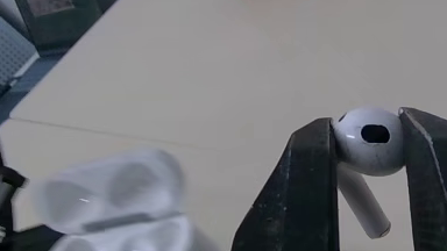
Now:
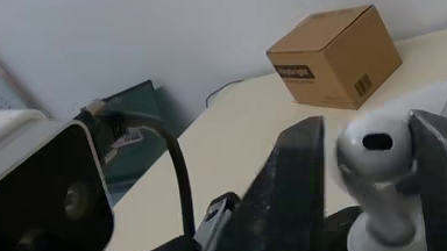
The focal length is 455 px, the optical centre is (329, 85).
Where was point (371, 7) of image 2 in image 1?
out of view
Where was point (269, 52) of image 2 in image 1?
out of view
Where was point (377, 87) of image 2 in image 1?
out of view
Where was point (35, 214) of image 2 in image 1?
out of view
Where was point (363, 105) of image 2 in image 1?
out of view
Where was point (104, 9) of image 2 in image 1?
out of view
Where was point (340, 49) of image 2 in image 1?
out of view
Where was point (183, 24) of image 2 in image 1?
out of view
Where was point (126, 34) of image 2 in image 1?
out of view
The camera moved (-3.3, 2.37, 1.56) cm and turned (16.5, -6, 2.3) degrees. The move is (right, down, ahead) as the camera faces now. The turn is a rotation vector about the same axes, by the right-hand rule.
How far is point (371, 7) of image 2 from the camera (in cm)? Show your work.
Same point in image 1: out of view, so can't triangulate
Estimated depth ≈ 57.6 cm
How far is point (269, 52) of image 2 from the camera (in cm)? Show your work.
Same point in image 1: out of view, so can't triangulate
Estimated depth ≈ 62.8 cm
